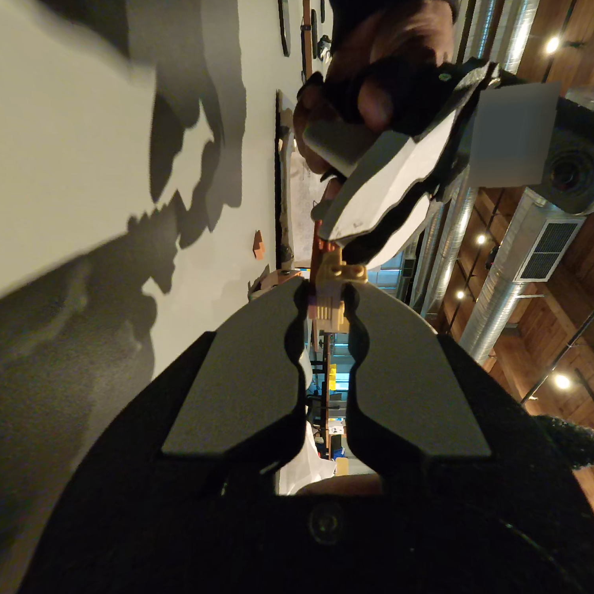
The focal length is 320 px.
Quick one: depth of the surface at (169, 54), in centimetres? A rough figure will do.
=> About 16 cm from the camera.
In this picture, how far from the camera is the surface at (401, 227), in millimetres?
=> Approximately 175 mm.
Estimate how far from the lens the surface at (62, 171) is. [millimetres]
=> Estimated at 103 mm.
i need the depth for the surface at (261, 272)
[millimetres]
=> The depth is 349 mm.
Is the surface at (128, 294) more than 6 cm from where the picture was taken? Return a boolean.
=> true
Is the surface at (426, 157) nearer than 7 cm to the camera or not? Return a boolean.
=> false
